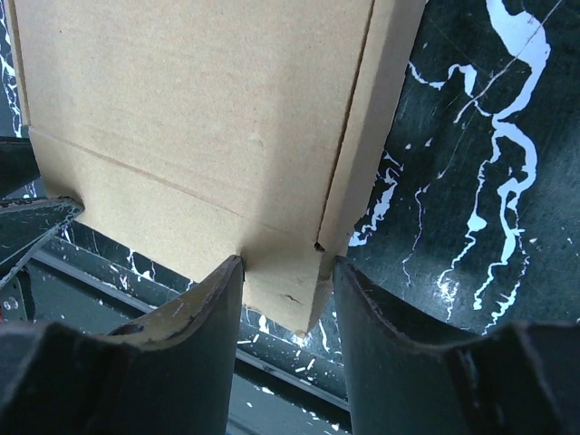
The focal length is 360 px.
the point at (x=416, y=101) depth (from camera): 0.15 m
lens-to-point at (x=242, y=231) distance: 0.14 m
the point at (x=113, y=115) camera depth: 0.16 m
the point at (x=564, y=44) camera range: 0.12 m
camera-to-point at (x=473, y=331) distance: 0.16 m
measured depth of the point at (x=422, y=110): 0.15 m
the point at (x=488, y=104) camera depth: 0.14 m
